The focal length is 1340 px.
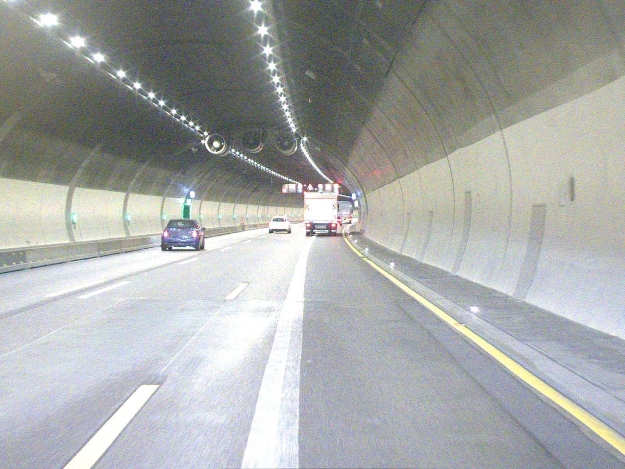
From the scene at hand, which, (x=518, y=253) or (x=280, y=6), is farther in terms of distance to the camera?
(x=280, y=6)

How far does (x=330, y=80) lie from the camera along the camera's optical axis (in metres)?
49.2

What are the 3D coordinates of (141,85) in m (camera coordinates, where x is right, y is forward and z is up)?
(-7.73, 60.45, 6.69)

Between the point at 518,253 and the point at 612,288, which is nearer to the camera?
the point at 612,288

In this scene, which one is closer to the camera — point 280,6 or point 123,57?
point 280,6

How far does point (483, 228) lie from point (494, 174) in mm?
2437

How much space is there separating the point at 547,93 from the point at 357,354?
730 cm

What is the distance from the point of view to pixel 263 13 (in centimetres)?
4154

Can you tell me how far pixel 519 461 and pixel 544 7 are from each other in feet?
35.2

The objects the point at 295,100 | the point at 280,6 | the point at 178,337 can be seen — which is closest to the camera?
the point at 178,337

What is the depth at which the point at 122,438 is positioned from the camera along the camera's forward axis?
907 cm

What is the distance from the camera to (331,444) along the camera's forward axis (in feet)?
29.3

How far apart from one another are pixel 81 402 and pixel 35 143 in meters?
46.5

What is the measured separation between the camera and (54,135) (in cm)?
5789

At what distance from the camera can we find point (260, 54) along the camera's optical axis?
53415 mm

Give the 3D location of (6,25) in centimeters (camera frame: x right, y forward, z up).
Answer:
(-889, 3895, 604)

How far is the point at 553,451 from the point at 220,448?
216 cm

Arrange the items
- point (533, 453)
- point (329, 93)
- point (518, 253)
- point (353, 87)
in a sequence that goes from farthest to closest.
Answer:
point (329, 93)
point (353, 87)
point (518, 253)
point (533, 453)

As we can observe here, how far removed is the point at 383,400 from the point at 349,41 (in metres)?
27.6

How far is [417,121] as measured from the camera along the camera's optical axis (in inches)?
1588

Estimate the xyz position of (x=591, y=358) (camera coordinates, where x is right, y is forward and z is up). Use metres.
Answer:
(2.80, 13.42, -1.24)

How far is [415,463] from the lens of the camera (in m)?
8.25

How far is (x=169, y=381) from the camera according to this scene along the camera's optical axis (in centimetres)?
1213
